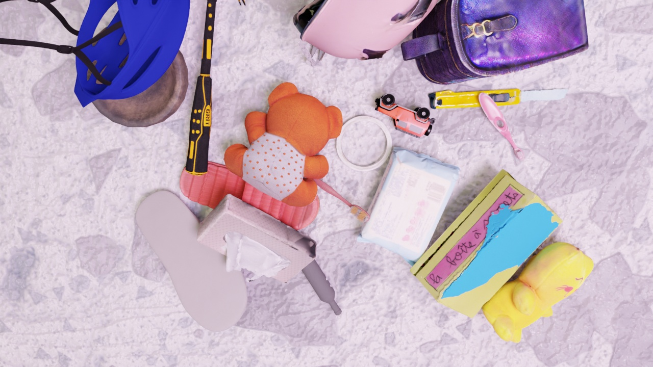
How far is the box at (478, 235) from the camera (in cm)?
74.5
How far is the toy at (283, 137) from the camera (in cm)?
74.3
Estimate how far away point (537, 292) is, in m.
0.732
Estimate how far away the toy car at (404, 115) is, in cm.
75.0
